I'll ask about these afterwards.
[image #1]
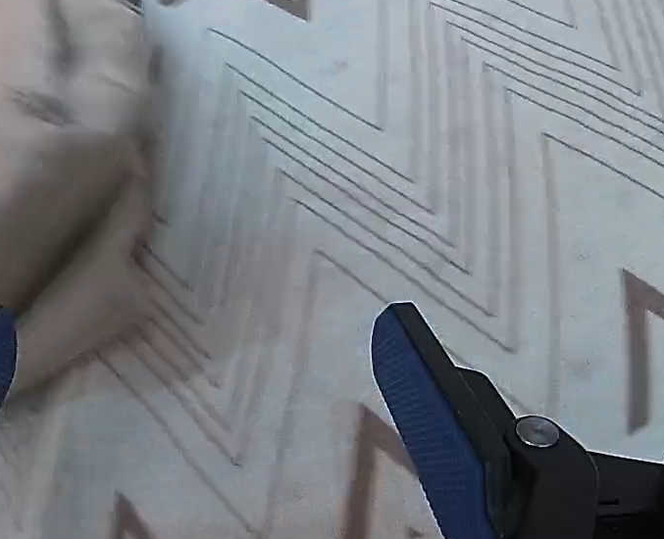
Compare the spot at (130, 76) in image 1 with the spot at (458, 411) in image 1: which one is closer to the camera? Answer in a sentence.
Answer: In the depth comparison of the spot at (130, 76) in image 1 and the spot at (458, 411) in image 1, the closer one is the spot at (458, 411) in image 1.
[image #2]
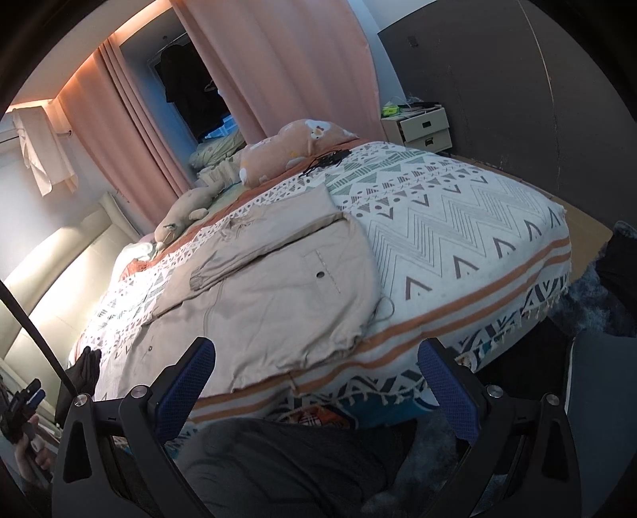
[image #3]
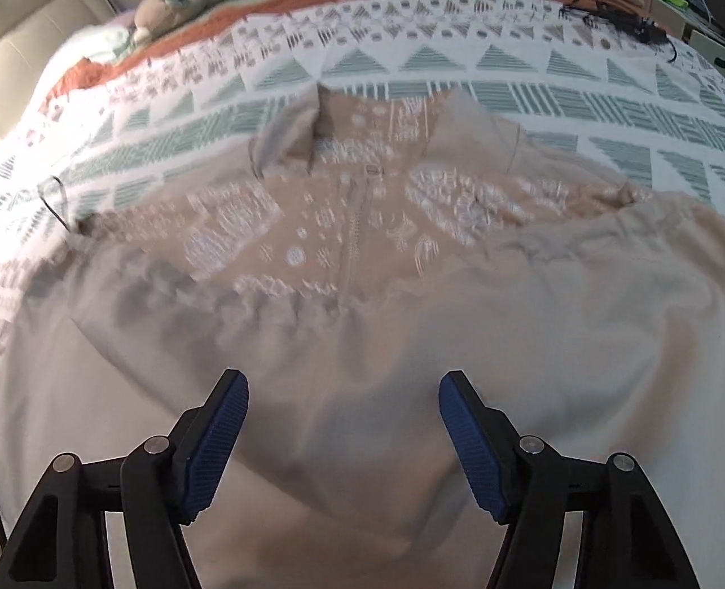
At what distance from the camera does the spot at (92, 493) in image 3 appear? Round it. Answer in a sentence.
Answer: From where the picture was taken, the spot at (92, 493) in image 3 is about 2 inches away.
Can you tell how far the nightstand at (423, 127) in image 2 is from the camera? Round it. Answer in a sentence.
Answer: The scene depth at the nightstand at (423, 127) in image 2 is 54 inches.
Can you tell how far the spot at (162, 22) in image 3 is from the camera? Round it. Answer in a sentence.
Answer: The camera sees the spot at (162, 22) in image 3 at a depth of 25 inches.
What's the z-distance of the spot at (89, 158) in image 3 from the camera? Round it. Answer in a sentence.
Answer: The distance from the camera to the spot at (89, 158) in image 3 is 16 inches.
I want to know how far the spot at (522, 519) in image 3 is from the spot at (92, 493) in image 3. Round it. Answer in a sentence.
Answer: Going straight from the spot at (522, 519) in image 3 to the spot at (92, 493) in image 3 covers 4 inches.
